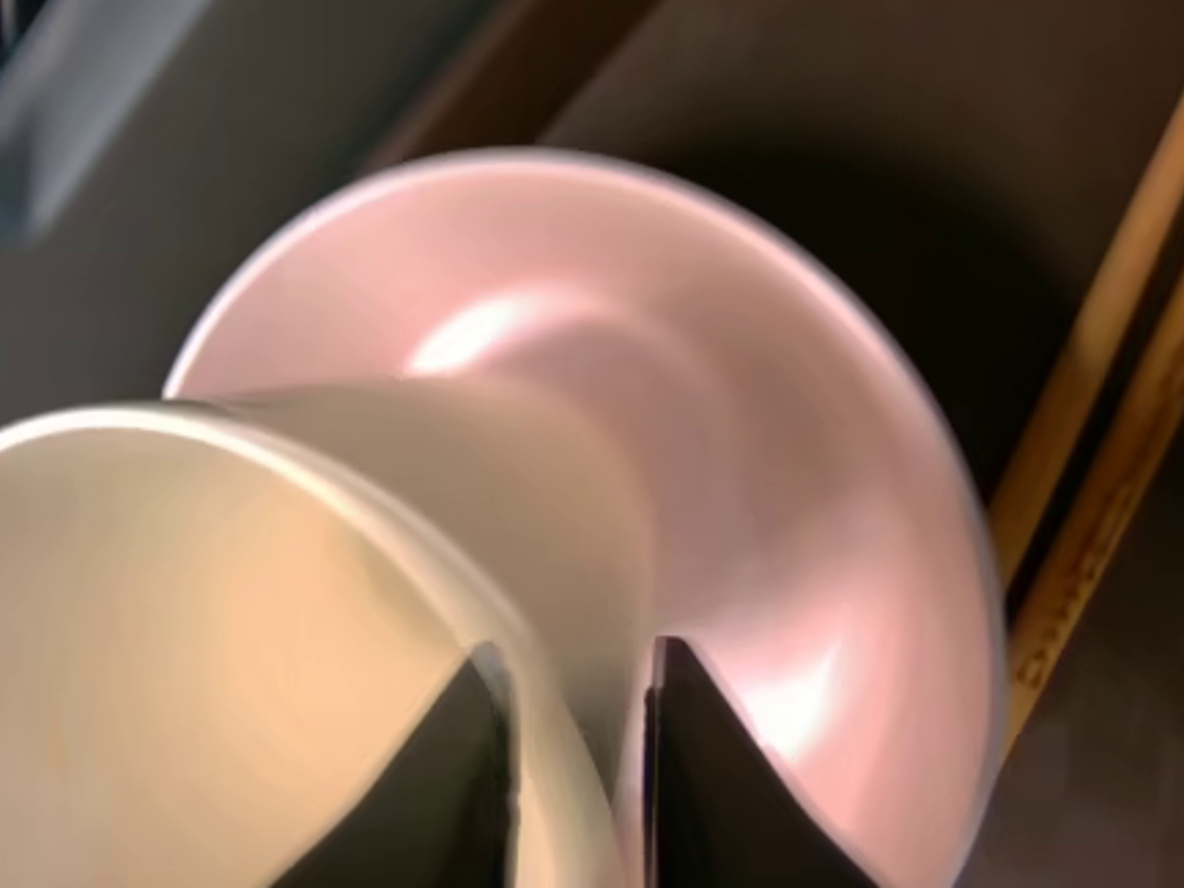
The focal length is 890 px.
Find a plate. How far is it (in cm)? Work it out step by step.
Position in the image: (544, 269)
Opposite edges: (316, 208), (1004, 678)
Size in the image = sqrt((1004 - 316)^2 + (678 - 208)^2) = 833 px
Actual size: about 10.0 cm
Distance = focal length * actual size / size in the image = 890 * 10.0 / 833 = 10.7 cm
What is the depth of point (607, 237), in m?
0.110
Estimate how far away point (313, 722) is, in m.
0.110
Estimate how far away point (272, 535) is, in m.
0.107
